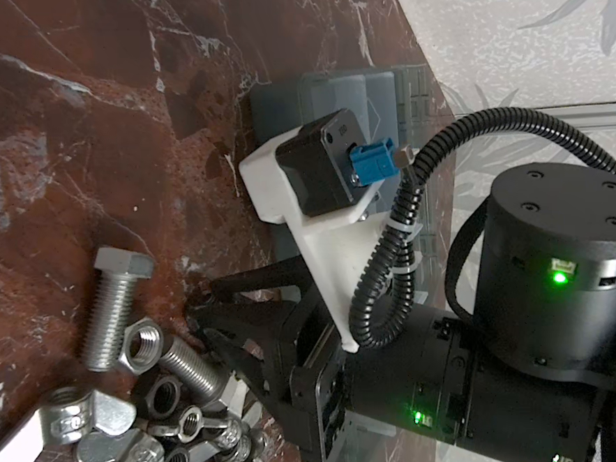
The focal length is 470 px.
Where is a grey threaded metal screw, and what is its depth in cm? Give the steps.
Position in the image: (123, 267)
Endpoints: (103, 371), (126, 250)
Apparent size = √((126 - 103)² + (371 - 250)²) = 123 px
True size ≈ 5.0 cm
Depth = focal length · true size / apparent size = 470 · 5.0 / 123 = 19.1 cm
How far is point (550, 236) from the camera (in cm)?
15.0
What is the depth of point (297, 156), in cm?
18.0
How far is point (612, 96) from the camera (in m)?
0.804
